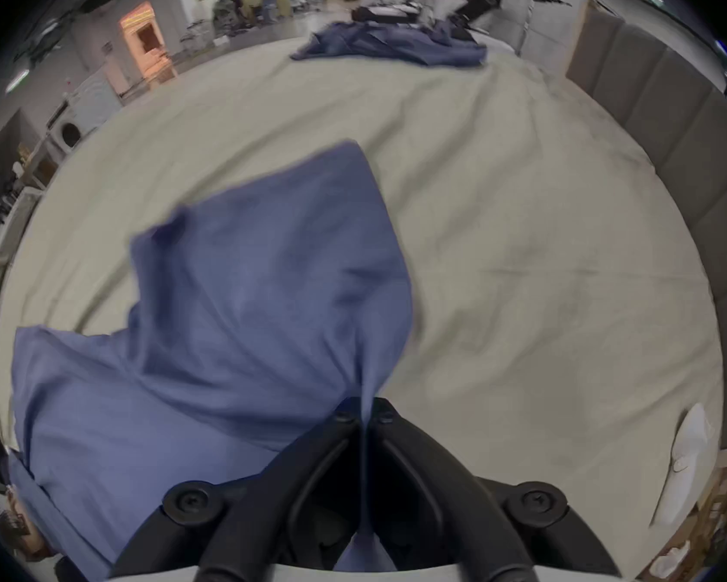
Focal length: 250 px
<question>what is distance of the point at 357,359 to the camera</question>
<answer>About 4.3 inches</answer>
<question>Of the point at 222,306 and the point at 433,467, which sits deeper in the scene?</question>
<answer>The point at 222,306</answer>
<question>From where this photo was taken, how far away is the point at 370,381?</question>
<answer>About 4.1 inches</answer>
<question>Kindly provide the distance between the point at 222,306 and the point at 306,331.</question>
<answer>About 2.1 inches</answer>
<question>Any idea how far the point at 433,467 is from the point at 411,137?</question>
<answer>About 8.5 inches</answer>
